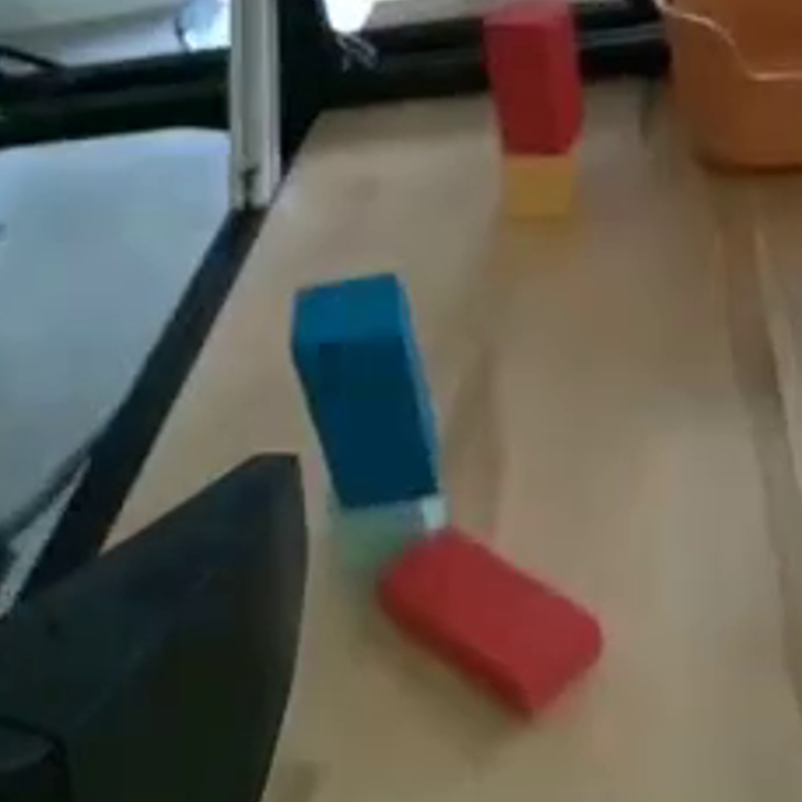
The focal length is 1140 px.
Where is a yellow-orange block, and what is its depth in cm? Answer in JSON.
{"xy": [541, 176], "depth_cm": 50.5}
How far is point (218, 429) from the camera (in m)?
0.42
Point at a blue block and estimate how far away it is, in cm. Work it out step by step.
Location: (362, 372)
Endpoints: (338, 285), (393, 498)
Span in pixels = √((393 - 338)² + (498 - 285)²) = 220 px
Actual span ≈ 6.4 cm
Depth = focal length × actual span / span in pixels = 1140 × 6.4 / 220 = 33.2 cm
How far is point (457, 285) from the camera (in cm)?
48.1
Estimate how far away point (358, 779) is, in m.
0.29
